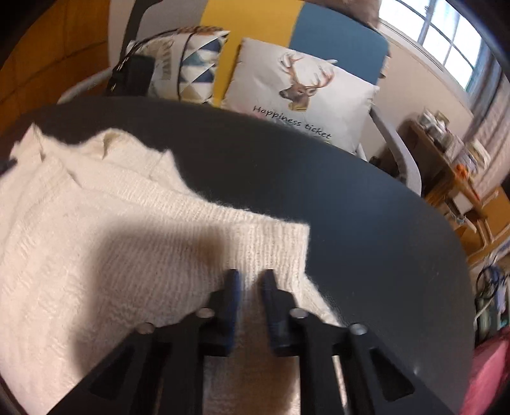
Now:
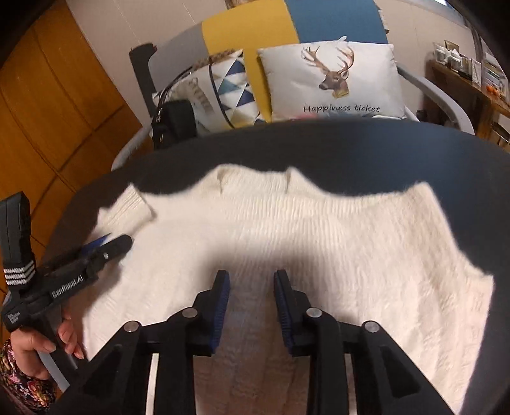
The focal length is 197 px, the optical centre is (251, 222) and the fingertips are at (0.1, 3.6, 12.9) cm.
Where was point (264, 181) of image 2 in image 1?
[143, 157]
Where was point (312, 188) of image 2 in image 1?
[175, 177]
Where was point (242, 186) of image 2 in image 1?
[122, 156]
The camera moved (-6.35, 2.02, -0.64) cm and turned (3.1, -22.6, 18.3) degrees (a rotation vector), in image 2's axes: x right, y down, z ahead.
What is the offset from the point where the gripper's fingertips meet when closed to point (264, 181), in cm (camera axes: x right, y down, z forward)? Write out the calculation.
In image 1: (143, 157)
Lens distortion: too large to triangulate
Depth by eye ≈ 20.3 cm
Right of the camera = (x - centre x) · depth / focal length = (264 - 251) · 20.3 / 197 = 1.3 cm
Down from the camera = (y - centre y) · depth / focal length = (181 - 222) · 20.3 / 197 = -4.2 cm
From the fingertips = (right, down, depth) - fingertips = (1.3, -4.2, 20.3) - (0.1, 3.6, 12.9) = (1.2, -7.8, 7.4) cm
Is that point where the fingertips would close? no
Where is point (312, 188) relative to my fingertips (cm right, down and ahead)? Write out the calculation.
In image 1: (175, 177)
Lens distortion: too large to triangulate
Depth by eye ≈ 17.4 cm
Right of the camera ≈ 5.6 cm
Down from the camera ≈ -3.1 cm
From the fingertips = (right, down, depth) - fingertips = (5.6, -3.1, 17.4) - (0.1, 3.6, 12.9) = (5.5, -6.7, 4.5) cm
Is that point where the fingertips would close? no
